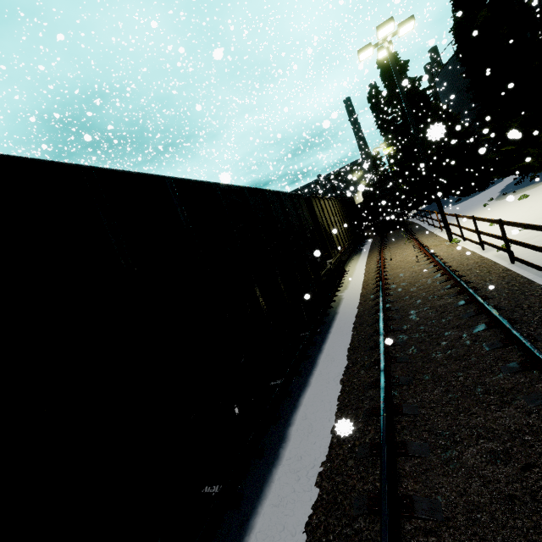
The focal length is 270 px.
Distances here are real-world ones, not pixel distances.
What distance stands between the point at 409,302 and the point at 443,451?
5140 mm

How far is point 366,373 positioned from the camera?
5.18 metres

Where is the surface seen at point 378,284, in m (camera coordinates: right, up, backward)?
(4.22, -0.52, -10.67)

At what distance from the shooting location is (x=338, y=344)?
699cm

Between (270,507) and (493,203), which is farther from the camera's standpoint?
(493,203)

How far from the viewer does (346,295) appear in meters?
10.9

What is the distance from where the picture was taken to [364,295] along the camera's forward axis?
33.6ft

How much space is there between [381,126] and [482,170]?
46.8 ft

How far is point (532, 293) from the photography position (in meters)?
5.82

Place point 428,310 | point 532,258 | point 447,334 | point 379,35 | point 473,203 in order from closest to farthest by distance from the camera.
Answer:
1. point 447,334
2. point 428,310
3. point 532,258
4. point 379,35
5. point 473,203

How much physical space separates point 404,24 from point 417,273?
10.9m

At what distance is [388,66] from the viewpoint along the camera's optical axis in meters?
27.1

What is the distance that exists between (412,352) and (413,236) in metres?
14.4

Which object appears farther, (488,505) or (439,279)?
(439,279)

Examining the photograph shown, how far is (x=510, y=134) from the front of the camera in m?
5.77

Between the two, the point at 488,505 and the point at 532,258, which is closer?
the point at 488,505

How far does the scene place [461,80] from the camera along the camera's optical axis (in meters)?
25.4

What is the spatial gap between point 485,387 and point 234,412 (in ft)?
11.6

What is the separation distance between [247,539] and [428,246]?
1434cm

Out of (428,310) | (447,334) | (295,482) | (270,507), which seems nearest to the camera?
(270,507)

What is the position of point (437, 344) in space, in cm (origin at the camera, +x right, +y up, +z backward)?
(321, -141, -523)

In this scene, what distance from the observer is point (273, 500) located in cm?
332

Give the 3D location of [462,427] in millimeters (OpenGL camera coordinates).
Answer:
(2354, -1918, -3326)
